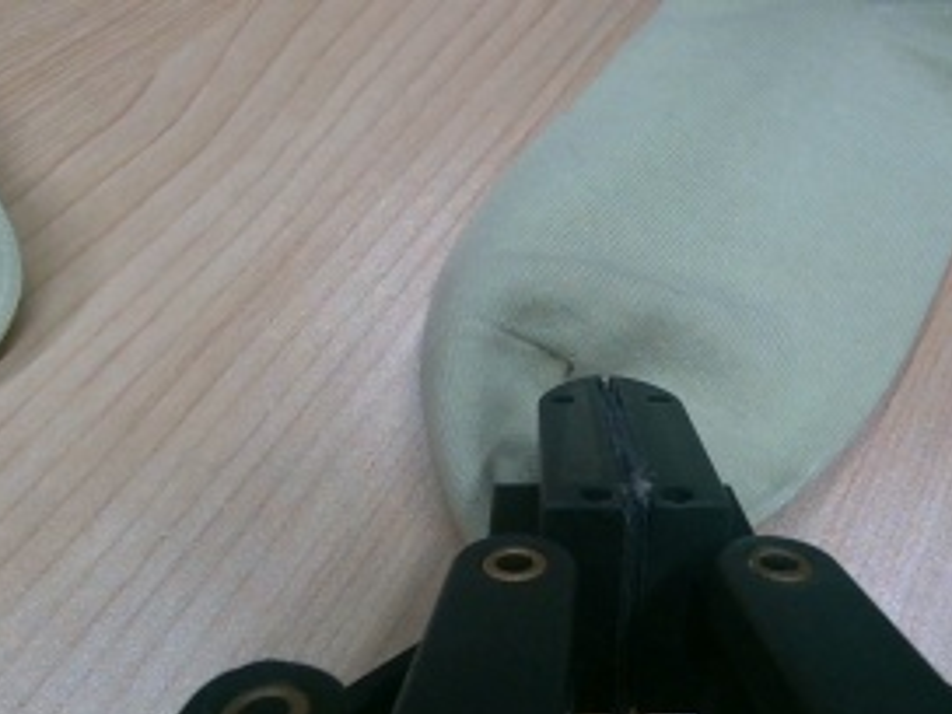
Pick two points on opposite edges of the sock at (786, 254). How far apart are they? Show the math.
Actual span ≈ 7.7 cm
Opposite edges: (574, 106), (909, 341)
Apparent span = sqrt((909 - 574)^2 + (341 - 106)^2) = 409 px
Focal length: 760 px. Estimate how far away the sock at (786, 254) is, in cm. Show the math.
Distance = focal length * actual span / apparent span = 760 * 7.7 / 409 = 14.3 cm
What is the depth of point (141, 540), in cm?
10.7
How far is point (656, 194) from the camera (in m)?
0.14
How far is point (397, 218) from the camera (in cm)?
13.6
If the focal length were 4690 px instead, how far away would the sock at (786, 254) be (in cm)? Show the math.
Distance = focal length * actual span / apparent span = 4690 * 7.7 / 409 = 88.3 cm
